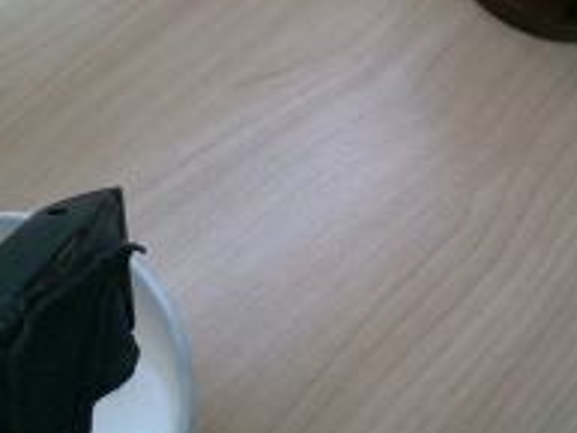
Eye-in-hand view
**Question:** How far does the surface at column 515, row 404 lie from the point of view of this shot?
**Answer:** 22.0 cm

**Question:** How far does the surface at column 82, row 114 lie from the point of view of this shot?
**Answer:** 24.4 cm

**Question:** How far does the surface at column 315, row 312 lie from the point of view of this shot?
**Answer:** 22.5 cm

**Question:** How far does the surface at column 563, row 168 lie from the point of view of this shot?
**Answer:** 25.3 cm

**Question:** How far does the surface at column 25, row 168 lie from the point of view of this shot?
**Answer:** 23.5 cm

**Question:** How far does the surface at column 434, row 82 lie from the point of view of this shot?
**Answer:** 26.2 cm

